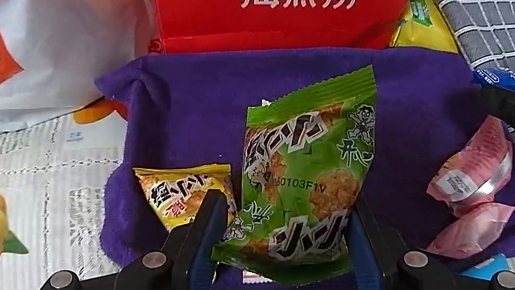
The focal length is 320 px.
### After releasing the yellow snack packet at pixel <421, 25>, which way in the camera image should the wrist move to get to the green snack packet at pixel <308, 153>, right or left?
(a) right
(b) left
b

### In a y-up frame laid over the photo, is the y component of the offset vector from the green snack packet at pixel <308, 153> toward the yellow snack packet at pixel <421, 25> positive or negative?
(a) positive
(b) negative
a

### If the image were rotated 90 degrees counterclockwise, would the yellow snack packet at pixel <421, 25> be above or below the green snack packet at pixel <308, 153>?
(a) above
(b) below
a

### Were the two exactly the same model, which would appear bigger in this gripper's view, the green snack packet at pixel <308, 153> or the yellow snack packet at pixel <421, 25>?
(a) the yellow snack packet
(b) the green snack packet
b

